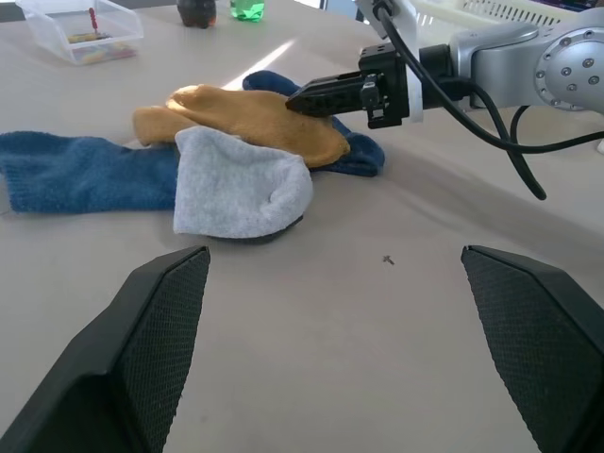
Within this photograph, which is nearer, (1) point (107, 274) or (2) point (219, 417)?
(2) point (219, 417)

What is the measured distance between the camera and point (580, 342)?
0.060m

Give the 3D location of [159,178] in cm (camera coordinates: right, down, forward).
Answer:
(-10.4, -3.8, 27.5)

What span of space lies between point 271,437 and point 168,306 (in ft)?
0.369

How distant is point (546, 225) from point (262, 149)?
234mm

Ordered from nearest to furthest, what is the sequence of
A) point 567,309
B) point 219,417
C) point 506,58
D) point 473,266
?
point 567,309 < point 473,266 < point 219,417 < point 506,58

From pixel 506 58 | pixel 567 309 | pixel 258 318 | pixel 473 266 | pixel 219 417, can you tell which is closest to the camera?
pixel 567 309

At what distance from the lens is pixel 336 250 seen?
0.253 meters

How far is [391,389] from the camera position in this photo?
18.2 cm

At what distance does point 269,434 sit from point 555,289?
134mm

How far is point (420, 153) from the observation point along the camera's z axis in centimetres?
36.4

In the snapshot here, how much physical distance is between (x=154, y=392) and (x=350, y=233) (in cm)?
21.0

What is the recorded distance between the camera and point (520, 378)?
0.077m

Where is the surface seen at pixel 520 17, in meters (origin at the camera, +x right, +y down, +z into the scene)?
(0.334, -0.324, 0.557)

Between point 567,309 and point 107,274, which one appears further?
point 107,274

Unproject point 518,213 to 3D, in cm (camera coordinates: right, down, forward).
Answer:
(18.1, -1.4, 30.6)

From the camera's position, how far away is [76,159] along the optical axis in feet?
0.914

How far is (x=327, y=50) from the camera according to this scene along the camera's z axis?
58.8 centimetres

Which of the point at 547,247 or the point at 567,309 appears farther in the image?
the point at 547,247

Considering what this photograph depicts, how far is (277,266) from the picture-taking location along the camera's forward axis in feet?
0.775

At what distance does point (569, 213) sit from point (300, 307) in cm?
25.6

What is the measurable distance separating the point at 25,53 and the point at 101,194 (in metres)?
0.338

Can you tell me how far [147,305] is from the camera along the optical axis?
68 millimetres
